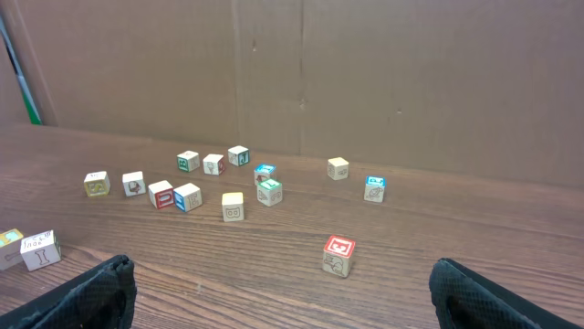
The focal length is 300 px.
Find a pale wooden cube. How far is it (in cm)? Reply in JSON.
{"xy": [39, 246], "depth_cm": 33.9}
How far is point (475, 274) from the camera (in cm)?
7.8
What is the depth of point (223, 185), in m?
0.53
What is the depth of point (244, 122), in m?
0.67
